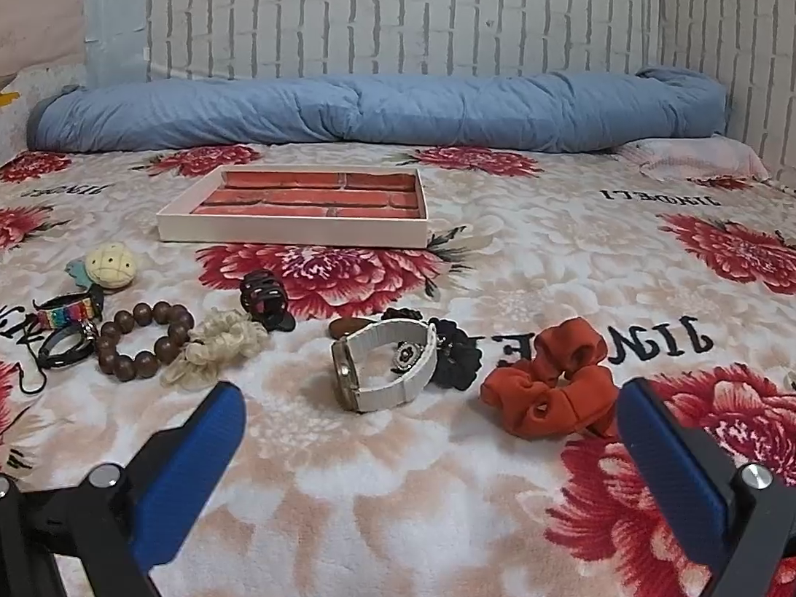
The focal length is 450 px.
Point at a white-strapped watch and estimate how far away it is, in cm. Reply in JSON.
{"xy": [356, 397], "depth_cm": 25.8}
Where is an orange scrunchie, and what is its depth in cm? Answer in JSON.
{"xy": [534, 407], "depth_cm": 23.8}
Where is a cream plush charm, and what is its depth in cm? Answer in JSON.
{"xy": [108, 266], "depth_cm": 35.4}
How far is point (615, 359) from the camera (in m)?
0.322
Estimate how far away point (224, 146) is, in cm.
99.0
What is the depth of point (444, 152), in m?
0.991
